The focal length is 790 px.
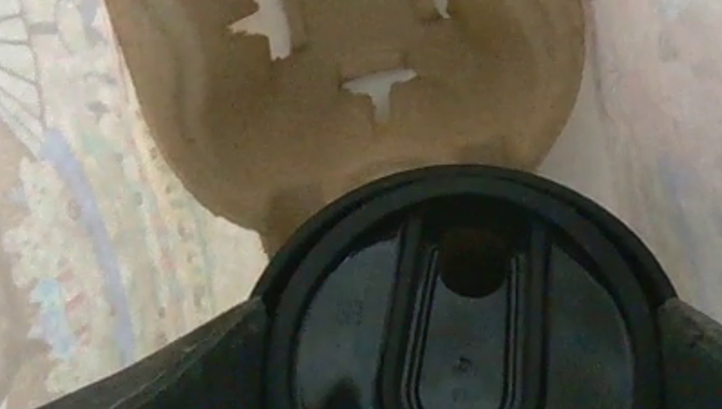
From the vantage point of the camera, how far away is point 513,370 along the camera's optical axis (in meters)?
0.135

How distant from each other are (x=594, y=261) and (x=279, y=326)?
5.7 centimetres

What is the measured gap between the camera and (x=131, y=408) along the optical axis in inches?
3.72

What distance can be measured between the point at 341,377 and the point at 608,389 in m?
0.047

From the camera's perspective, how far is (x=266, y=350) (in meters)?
0.141

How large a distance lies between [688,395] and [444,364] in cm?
4.3

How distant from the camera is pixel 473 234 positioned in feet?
0.477

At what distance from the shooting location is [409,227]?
144 millimetres

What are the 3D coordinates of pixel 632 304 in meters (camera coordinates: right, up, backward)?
(0.048, -0.018, -0.134)

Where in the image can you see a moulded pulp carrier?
(324, 47)

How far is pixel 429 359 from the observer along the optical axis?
0.140 meters

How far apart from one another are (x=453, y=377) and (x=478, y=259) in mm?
22

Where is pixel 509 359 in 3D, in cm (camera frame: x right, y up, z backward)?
(2.6, -2.7, -13.6)

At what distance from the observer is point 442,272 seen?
0.474 feet

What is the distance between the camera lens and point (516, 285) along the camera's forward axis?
0.461 ft
